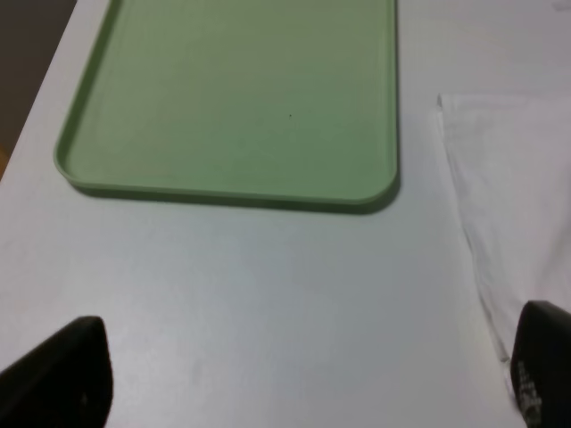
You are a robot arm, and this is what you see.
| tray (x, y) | <240, 97> |
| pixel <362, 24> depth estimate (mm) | 442 |
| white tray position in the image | No white tray visible |
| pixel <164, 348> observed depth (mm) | 318 |
